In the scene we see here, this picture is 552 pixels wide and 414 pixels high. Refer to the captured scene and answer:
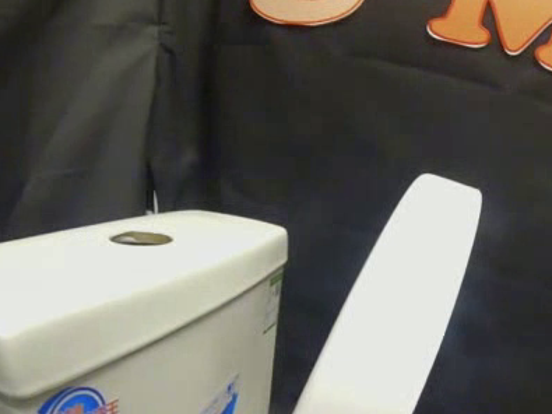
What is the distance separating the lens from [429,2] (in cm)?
92.2

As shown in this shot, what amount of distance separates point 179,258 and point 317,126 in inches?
31.98

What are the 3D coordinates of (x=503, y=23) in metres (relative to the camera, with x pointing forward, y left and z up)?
(0.849, -0.459, 0.495)

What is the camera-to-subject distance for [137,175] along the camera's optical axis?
1.192 metres

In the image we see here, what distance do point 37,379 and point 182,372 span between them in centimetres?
13.8

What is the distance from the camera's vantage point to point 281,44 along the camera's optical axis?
1101 millimetres

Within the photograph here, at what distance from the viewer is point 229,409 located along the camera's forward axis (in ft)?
1.261

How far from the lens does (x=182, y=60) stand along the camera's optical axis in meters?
1.251

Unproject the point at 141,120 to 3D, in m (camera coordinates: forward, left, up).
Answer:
(1.197, 0.368, 0.277)

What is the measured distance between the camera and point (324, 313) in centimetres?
106.6

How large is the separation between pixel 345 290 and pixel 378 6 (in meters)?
0.783

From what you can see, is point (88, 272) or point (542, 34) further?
point (542, 34)

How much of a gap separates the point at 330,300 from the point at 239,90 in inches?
25.63

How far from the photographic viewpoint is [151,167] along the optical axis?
1.237 m

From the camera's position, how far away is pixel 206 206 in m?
1.238

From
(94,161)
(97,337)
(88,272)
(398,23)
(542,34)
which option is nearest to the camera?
(97,337)

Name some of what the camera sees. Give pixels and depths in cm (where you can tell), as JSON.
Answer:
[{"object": "lid", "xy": [375, 334]}, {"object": "tank", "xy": [105, 365], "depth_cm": 22.2}]

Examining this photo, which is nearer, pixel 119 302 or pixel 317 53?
pixel 119 302
